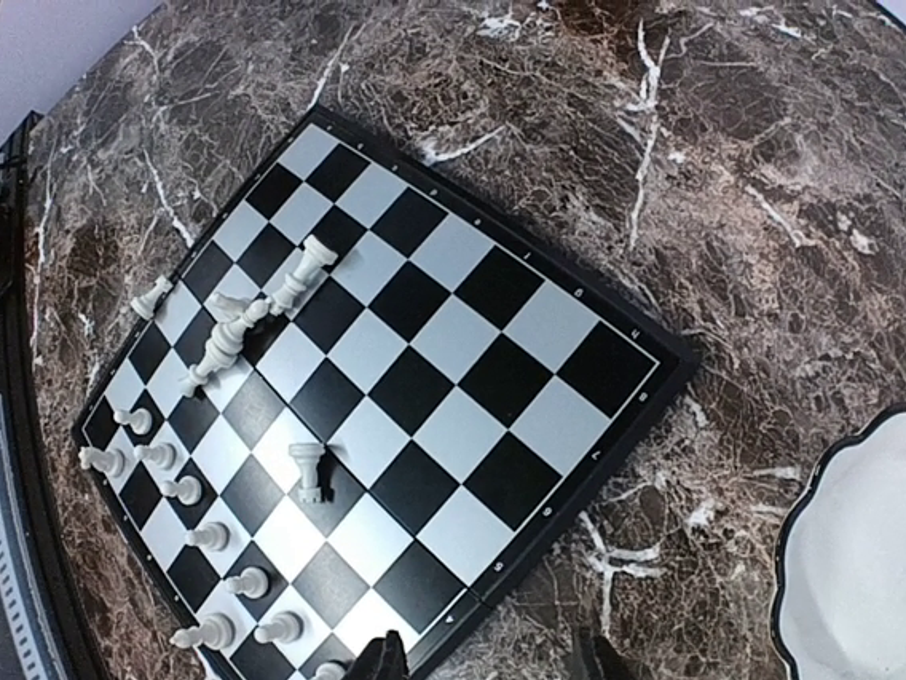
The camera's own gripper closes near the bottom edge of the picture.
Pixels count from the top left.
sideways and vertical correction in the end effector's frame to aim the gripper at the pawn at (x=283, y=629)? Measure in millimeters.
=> Left by 98 mm, down by 119 mm
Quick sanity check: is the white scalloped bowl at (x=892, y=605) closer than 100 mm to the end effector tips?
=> No
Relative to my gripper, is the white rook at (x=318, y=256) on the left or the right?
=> Left
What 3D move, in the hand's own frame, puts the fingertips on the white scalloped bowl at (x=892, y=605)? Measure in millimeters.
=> Right by 184 mm, down by 84 mm, forward by 64 mm
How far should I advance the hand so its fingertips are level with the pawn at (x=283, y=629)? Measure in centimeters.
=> About 9.7 cm
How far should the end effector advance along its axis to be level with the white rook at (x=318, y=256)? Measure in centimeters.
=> About 20.3 cm
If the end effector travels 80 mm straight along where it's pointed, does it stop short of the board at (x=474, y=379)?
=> Yes
